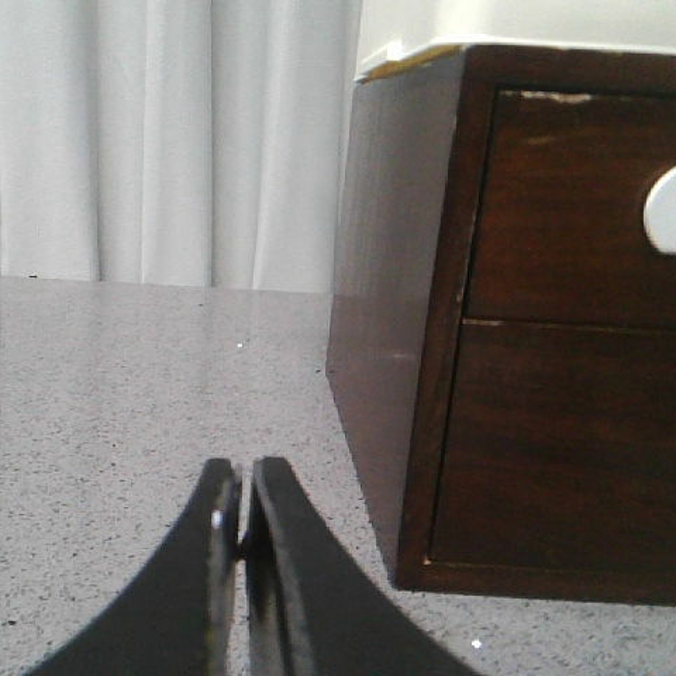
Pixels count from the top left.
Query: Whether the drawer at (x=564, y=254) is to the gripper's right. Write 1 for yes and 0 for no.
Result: 1
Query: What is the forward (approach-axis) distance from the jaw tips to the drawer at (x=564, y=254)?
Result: Estimated 6 inches.
